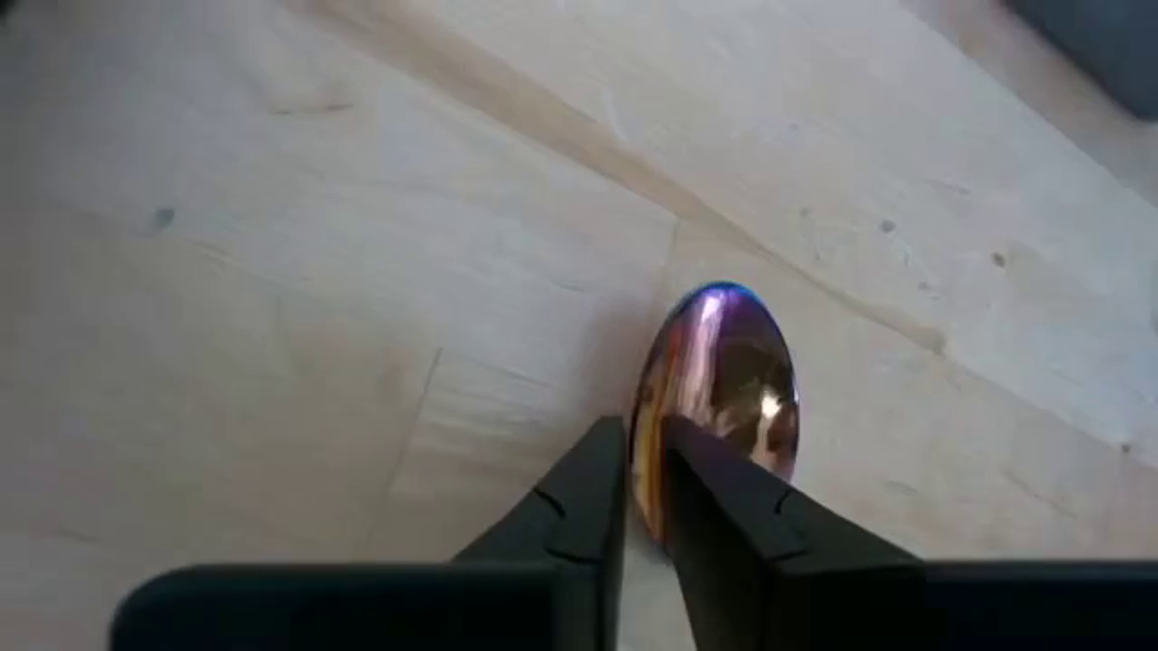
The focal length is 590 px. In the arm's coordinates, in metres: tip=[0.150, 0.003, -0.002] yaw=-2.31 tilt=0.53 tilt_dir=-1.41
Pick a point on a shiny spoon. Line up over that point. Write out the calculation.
Shiny spoon: at (721, 377)
Where the gripper would land: (608, 426)
Gap right in the image ≈ 0.018 m
Gap up in the image ≈ 0.010 m
Image right, in the arm's axes = (cos(yaw), sin(yaw)) = (cos(-2.31), sin(-2.31)) = (-0.674, -0.739)
Image up, in the arm's axes = (-sin(yaw), cos(yaw)) = (0.739, -0.674)
Move = gap right × image right + gap up × image up = 0.018 × (-0.674, -0.739) + 0.010 × (0.739, -0.674) = (-0.005, -0.020) m
New position = tip + move = (0.150, 0.003) + (-0.005, -0.020) = (0.145, -0.017) m
Length of the move = √((-0.005)² + (-0.020)²) = 0.021 m
Already lined up (within 0.02 m)? 0.021 ≥ 0.02, so no
